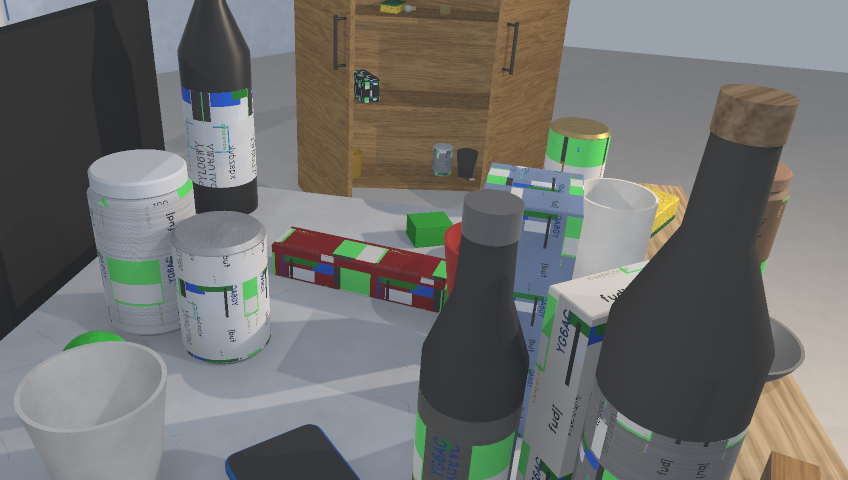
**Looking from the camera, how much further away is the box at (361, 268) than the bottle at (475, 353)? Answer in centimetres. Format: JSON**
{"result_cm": 31.2}

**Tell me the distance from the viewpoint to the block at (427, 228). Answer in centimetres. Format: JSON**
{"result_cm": 76.9}

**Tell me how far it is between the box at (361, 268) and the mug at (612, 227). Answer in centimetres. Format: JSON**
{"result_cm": 24.6}

